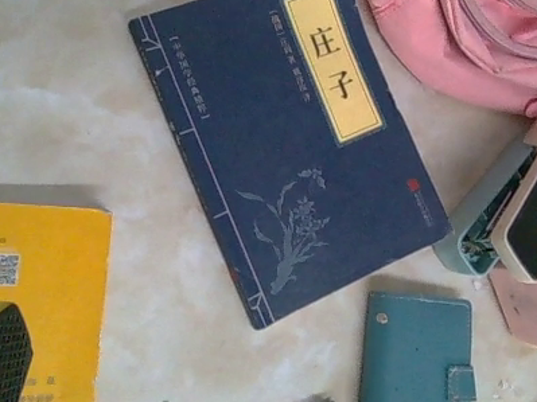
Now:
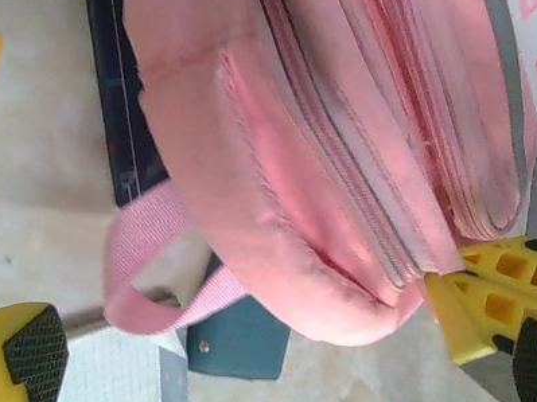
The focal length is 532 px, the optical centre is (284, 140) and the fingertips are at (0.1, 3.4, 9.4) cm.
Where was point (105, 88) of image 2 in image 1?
[215, 223]
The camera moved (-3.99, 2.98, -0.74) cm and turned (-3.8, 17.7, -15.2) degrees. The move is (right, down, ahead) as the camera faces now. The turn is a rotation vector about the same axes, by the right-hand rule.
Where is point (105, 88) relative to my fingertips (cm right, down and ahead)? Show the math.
Same point in image 1: (215, 223)
Lens distortion: small
With the camera's turn undone = (215, 223) rotated by (3.8, -17.7, 15.2) degrees = (21, 148)
Shift in x = 21 - 105 = -84 px
Pixels from centre = 21 - 284 = -263 px
Depth = (focal length * move right - pixels from centre * move ahead) / shift = (532 * (-3.99) - (-263) * (-0.74)) / (-84) = (-2122.68 - 194.62) / (-84) = -2317.3 / (-84) = 27.6 cm
Right of the camera = (x - centre x) * depth / focal length = (105 - 284) * 27.6 / 532 = -9.3 cm
Down from the camera = (y - centre y) * depth / focal length = (88 - 140) * 27.6 / 532 = -2.7 cm
Offset = (right, down, depth) - fingertips = (-9.3, -2.7, 27.6) - (0.1, 3.4, 9.4) = (-9.4, -6.1, 18.2) cm
If I closed now, would that point be between the fingertips? no
